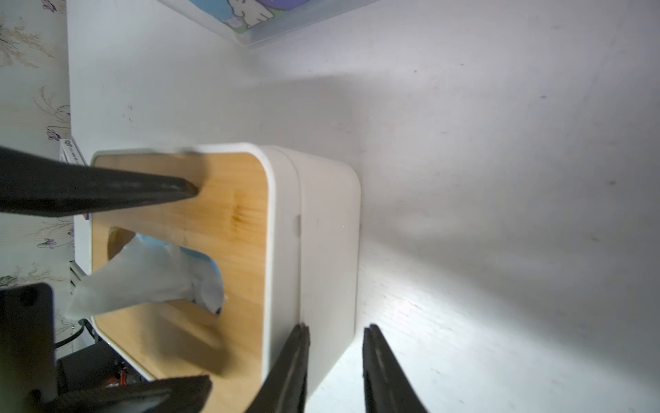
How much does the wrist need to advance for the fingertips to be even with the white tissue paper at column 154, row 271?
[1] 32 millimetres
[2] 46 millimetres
[1] 32 millimetres
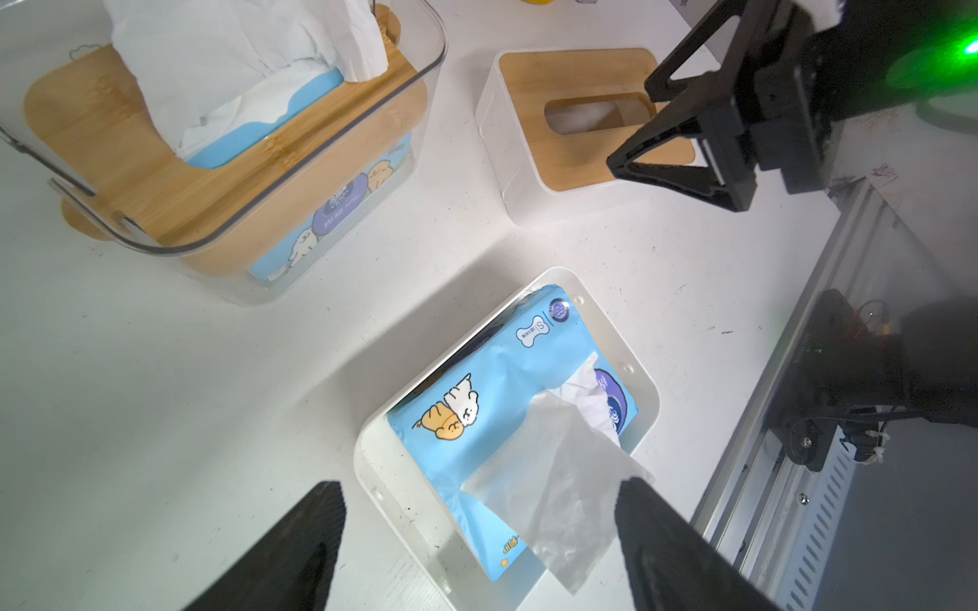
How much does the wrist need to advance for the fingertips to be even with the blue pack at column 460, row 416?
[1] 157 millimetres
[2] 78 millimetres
[2] 78 millimetres
